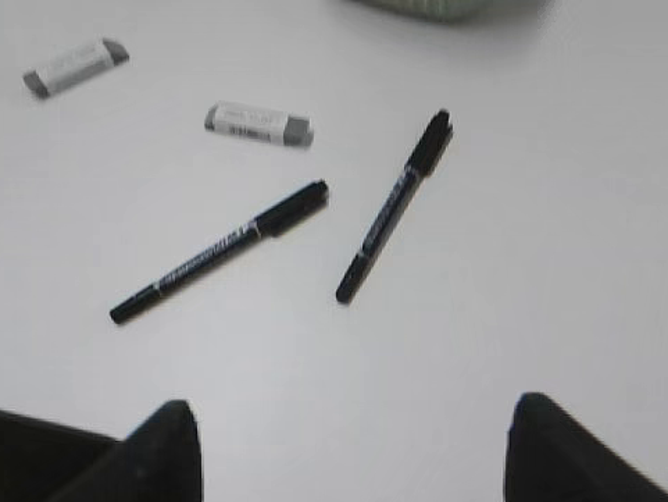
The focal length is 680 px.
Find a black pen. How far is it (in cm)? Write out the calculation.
Pixel: (293, 209)
Edge pixels: (114, 320), (327, 189)
Apparent span = √((327 - 114)² + (320 - 189)²) = 250 px
Actual span ≈ 13.6 cm
Distance = focal length × actual span / apparent span = 680 × 13.6 / 250 = 37.0 cm
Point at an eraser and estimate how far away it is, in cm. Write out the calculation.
Pixel: (99, 56)
Edge pixels: (29, 88), (121, 45)
Apparent span = √((121 - 29)² + (88 - 45)²) = 102 px
Actual span ≈ 6.3 cm
Distance = focal length × actual span / apparent span = 680 × 6.3 / 102 = 42.0 cm
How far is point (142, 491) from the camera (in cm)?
9.2
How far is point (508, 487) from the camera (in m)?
0.120
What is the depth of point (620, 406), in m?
0.342
